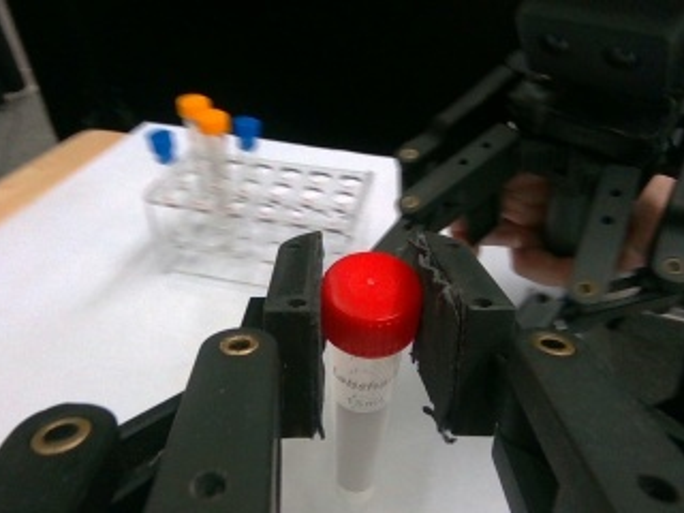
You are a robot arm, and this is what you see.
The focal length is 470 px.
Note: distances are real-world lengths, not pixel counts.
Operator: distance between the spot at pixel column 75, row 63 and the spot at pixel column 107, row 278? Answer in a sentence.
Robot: A string stretched from the spot at pixel column 75, row 63 to the spot at pixel column 107, row 278 would measure 121.7 centimetres.
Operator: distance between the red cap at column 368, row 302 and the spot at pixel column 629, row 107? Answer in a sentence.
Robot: A string stretched from the red cap at column 368, row 302 to the spot at pixel column 629, row 107 would measure 12.3 centimetres.
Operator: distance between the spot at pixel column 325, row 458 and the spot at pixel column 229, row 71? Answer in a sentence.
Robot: A string stretched from the spot at pixel column 325, row 458 to the spot at pixel column 229, row 71 would measure 101.4 centimetres.
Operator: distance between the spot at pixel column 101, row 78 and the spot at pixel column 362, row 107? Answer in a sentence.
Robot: A string stretched from the spot at pixel column 101, row 78 to the spot at pixel column 362, row 107 would measure 84.0 centimetres.
